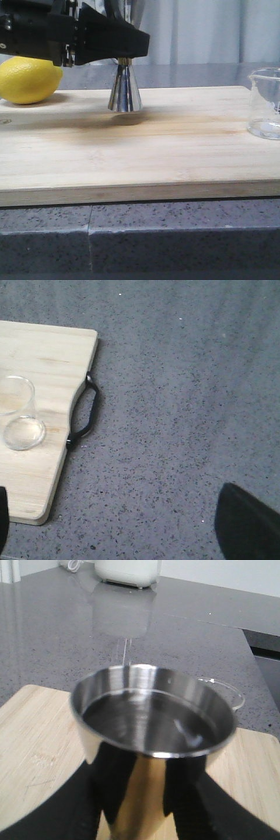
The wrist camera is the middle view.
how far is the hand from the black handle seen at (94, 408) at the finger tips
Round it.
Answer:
roughly 24 cm
